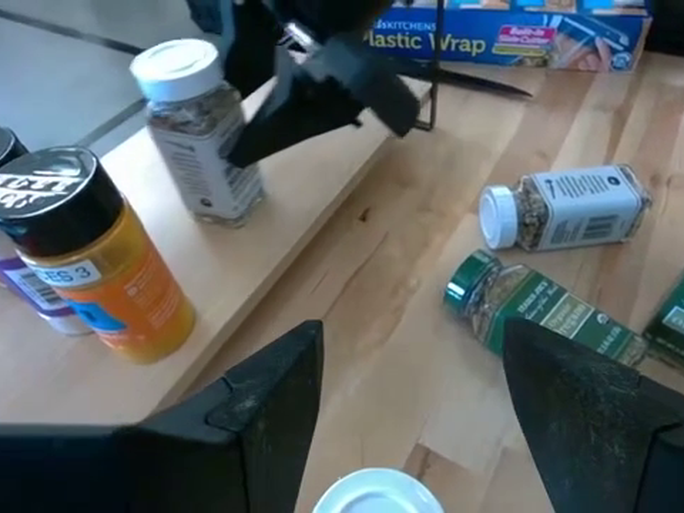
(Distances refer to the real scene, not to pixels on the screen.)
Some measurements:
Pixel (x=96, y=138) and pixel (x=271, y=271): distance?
1.999m
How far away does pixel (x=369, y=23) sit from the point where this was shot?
0.260m
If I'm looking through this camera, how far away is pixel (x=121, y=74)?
2.324m
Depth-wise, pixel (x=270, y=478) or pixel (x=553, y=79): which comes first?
pixel (x=270, y=478)
